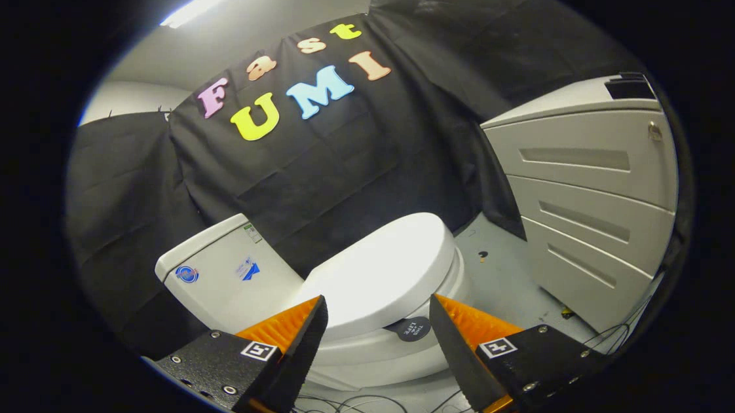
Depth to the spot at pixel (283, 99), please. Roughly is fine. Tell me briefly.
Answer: Estimated at 40 inches.
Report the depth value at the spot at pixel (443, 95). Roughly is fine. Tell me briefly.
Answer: Roughly 38 inches.
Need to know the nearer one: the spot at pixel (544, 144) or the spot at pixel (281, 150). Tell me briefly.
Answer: The spot at pixel (544, 144), I think.
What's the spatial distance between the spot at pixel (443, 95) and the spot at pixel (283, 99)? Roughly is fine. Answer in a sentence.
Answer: That's roughly 35 inches.
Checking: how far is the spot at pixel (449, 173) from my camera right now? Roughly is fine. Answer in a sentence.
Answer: The depth is 44 inches.
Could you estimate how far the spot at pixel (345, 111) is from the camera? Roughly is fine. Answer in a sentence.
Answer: The camera is 41 inches from the spot at pixel (345, 111).
